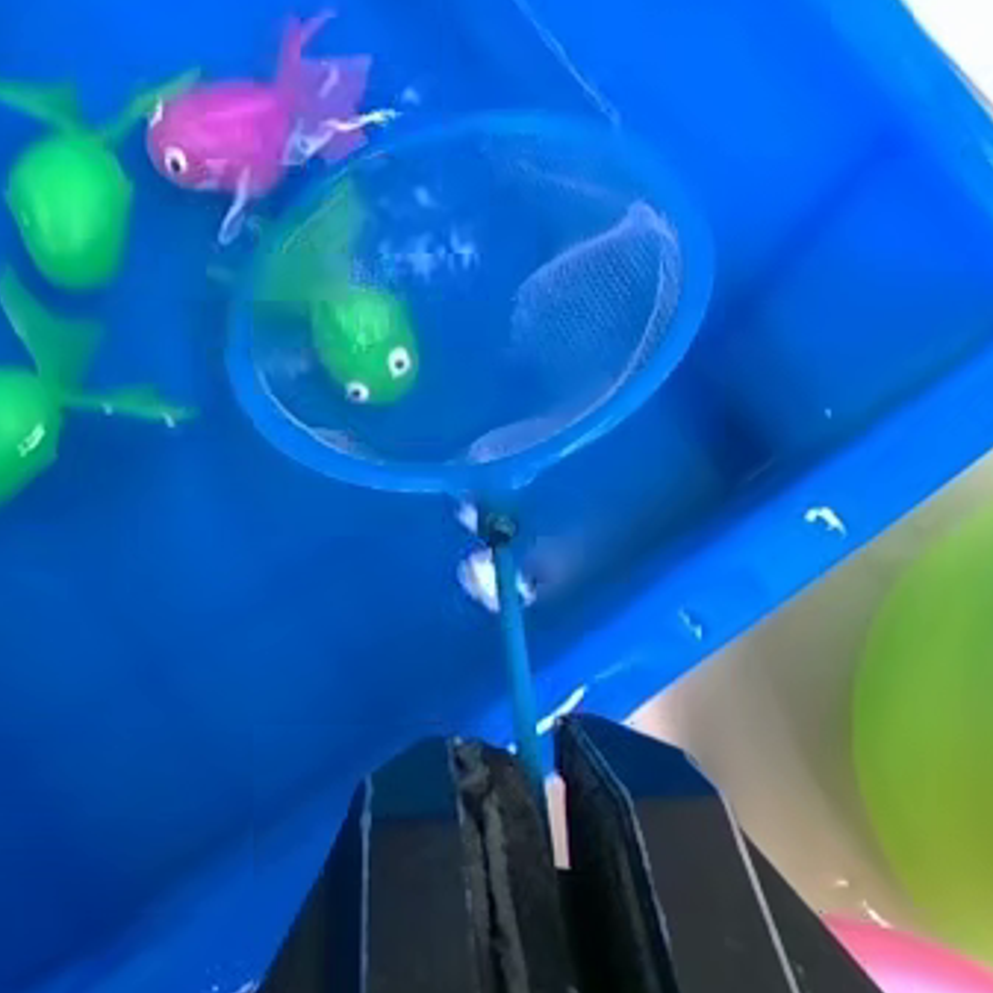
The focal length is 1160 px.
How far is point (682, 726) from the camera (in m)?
0.203
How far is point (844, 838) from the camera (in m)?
0.206
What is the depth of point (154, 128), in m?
0.201
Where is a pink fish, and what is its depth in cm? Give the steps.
Pixel: (228, 134)
Edges: (180, 183), (354, 56)
Size in pixels = √((354 − 180)² + (183 − 56)²) = 215 px
Actual size ≈ 4.0 cm
Distance from the camera = focal length × actual size ÷ size in pixels = 1160 × 4.0 ÷ 215 = 21.6 cm
